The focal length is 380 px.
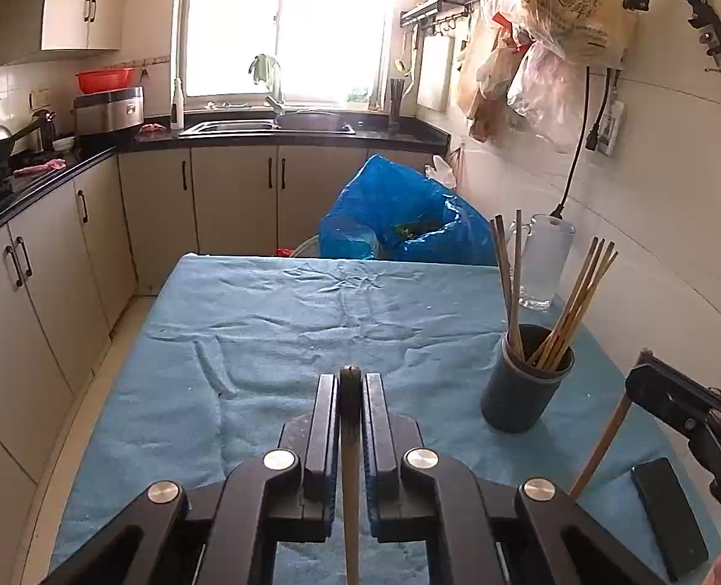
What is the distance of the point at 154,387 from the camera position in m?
0.375

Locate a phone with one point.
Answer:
(670,516)

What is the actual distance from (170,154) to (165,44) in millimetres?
792

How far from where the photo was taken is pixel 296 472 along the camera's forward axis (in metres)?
0.077

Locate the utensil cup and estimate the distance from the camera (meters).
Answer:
[523,396], 0.353 meters

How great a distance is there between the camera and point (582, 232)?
719mm

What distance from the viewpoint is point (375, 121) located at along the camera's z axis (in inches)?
74.66

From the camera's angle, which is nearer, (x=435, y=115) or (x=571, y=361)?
(x=571, y=361)

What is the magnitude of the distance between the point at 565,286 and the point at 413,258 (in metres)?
0.376

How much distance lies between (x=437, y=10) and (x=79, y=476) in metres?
1.629

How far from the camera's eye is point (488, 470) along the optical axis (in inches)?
13.32

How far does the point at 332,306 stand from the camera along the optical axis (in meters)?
0.554

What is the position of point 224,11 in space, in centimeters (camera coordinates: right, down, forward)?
(-72.7, -152.5, 152.5)

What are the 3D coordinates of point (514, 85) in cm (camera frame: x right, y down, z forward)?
(34.4, -45.7, 69.6)

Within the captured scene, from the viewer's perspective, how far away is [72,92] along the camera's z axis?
132.7cm

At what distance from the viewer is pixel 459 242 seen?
2.519 feet

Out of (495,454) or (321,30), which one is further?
(321,30)

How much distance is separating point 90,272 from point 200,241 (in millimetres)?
531

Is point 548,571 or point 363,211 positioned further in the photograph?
point 363,211
